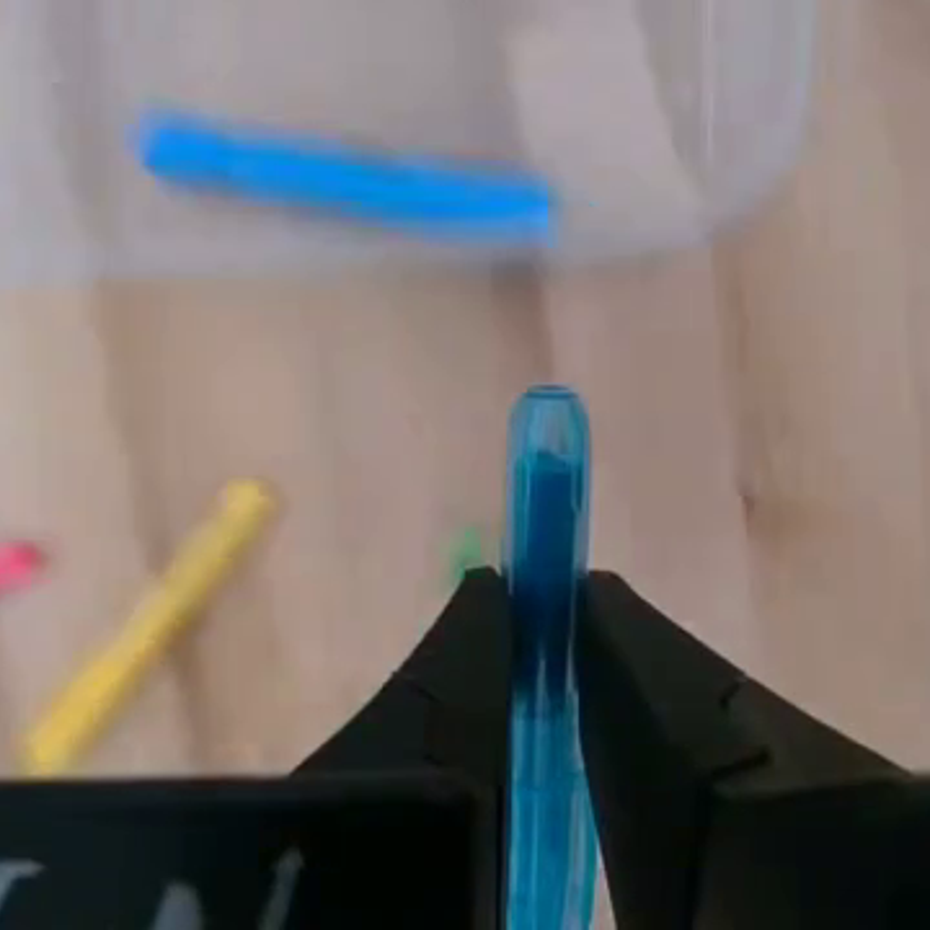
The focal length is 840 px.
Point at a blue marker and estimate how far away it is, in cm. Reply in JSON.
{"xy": [440, 197], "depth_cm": 22.0}
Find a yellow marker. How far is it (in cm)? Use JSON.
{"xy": [112, 675], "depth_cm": 27.0}
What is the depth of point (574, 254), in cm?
23.2
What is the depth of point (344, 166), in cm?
22.5
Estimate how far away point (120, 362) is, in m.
0.265
